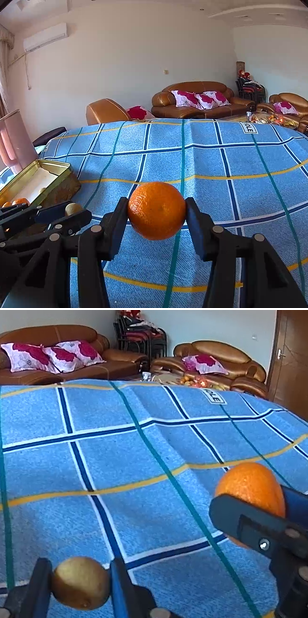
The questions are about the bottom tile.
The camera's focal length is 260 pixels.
Query: The checked worktop at (129, 474) — depth?
Result: 0.255m
Query: Let me check the distance from the checked worktop at (129, 474) to the small yellow-brown fruit at (80, 588).
Result: 0.167m
Query: What's the z-distance of the small yellow-brown fruit at (80, 588) from the camera?
Result: 0.093m
Query: Work out how far pixel (135, 315) is from the camera's viewpoint.
Result: 3.586m
Query: quick check: pixel (80, 391) or pixel (219, 362) closer to cam?
Result: Pixel (80, 391)
Query: What's the as-the-crow-flies distance from pixel (245, 557) to pixel (135, 315)?
Result: 4.160m
Query: From this vantage point, how far off is pixel (154, 521)?
Result: 0.211m
Query: Depth estimate for pixel (248, 373), please.
Result: 3.265m
